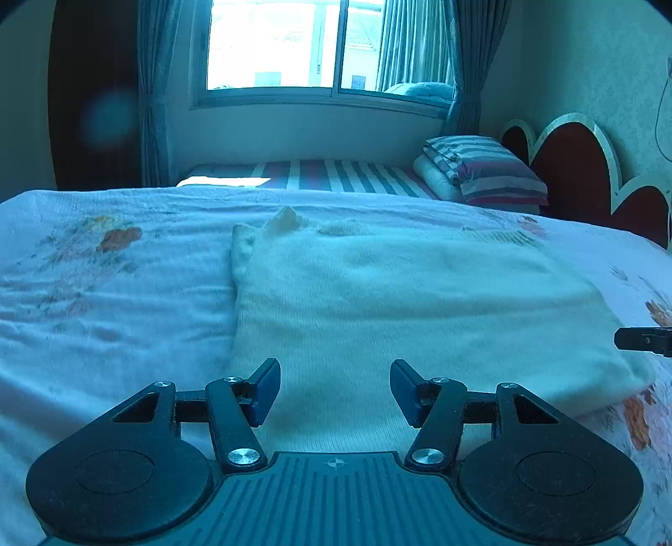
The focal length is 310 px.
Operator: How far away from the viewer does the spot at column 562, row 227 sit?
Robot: about 49.3 cm
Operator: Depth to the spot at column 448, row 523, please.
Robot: about 4.2 cm
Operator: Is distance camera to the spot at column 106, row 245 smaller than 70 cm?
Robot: yep
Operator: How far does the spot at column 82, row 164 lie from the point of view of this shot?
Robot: about 151.9 cm
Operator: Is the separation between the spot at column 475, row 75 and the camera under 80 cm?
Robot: nope
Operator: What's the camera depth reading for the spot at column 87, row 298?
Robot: about 22.5 cm
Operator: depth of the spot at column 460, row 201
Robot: about 131.0 cm
